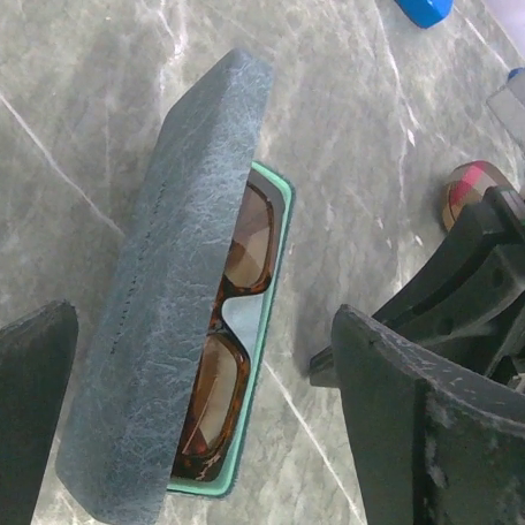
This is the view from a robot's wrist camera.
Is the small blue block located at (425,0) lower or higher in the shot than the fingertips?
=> Higher.
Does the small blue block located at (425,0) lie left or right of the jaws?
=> Right.
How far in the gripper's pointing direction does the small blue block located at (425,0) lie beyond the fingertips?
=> 0.293 m.
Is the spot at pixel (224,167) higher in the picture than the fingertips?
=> Yes.
